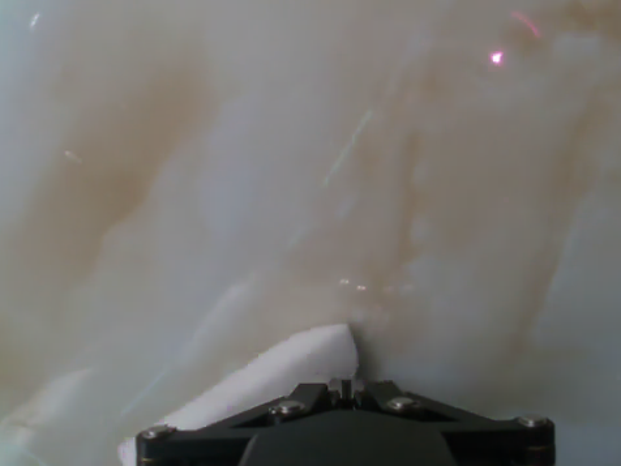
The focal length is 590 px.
Pixel 298,197 to pixel 458,251, how far? Measure in cm. Just the number. -> 7.4
Locate the glossy tabletop with one point. Write "N/A" for anything that's not in the picture. -> 457,206
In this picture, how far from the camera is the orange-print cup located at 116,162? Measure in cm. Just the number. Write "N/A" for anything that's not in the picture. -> N/A
